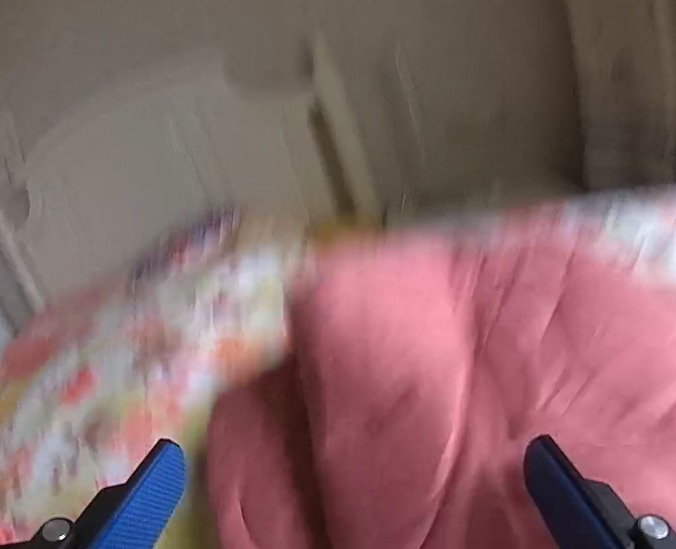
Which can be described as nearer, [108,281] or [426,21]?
[426,21]

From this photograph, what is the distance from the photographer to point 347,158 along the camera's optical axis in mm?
1168

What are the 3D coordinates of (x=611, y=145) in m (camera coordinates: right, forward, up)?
(0.656, 0.815, 0.341)

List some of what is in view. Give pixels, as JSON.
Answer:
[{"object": "pink padded jacket", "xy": [477, 421]}]

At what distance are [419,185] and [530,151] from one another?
0.369m

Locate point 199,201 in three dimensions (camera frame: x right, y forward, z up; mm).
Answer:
(-444, 1268, 241)

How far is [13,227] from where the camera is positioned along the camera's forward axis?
4.471 ft

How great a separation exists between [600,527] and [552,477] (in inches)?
1.09

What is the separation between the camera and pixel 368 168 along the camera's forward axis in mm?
1180

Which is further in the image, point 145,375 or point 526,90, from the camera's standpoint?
point 526,90

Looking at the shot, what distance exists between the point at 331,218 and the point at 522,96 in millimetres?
697

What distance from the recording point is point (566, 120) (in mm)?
1070

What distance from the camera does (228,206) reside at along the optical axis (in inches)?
50.00

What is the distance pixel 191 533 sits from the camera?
236 mm

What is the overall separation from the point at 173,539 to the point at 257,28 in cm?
123.6

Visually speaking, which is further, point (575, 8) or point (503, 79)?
point (503, 79)

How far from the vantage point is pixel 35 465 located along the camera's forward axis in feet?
1.008

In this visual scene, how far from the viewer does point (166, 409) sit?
0.341 metres
